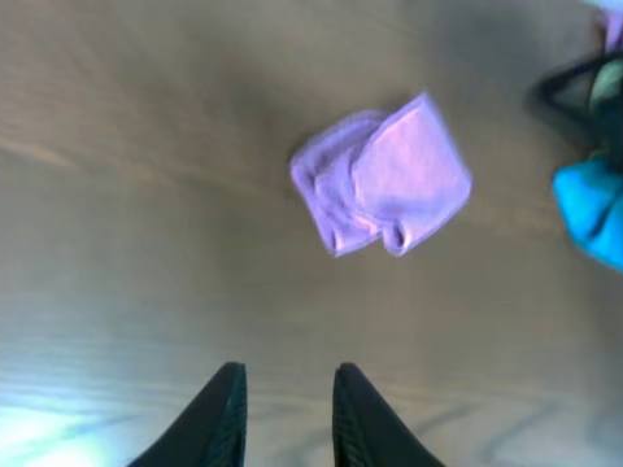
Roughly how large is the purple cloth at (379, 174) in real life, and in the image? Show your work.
True size: about 13.8 cm
Opposite edges: (350, 117), (415, 246)
Apparent size = sqrt((415 - 350)^2 + (246 - 117)^2) = 144 px
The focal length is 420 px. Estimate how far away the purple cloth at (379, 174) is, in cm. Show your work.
Distance from the camera = focal length * true size / apparent size = 420 * 13.8 / 144 = 40.2 cm
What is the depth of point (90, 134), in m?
0.334
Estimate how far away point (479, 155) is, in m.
0.458
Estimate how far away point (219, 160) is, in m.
0.364
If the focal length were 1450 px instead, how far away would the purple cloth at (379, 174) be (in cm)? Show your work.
Distance from the camera = focal length * true size / apparent size = 1450 * 13.8 / 144 = 139.0 cm
